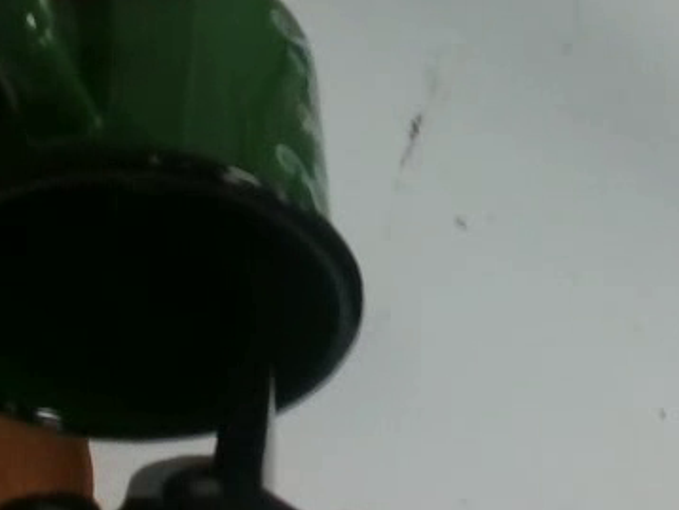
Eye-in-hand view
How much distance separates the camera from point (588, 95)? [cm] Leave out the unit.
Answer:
68.2
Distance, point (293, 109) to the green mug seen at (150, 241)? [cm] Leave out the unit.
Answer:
6.2
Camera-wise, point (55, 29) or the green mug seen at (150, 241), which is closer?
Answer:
point (55, 29)
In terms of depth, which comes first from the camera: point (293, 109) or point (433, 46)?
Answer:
point (293, 109)
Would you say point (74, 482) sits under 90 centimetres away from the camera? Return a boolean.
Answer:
true
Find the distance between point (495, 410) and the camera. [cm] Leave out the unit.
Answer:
53.6
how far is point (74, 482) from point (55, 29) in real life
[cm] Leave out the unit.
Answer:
28.9
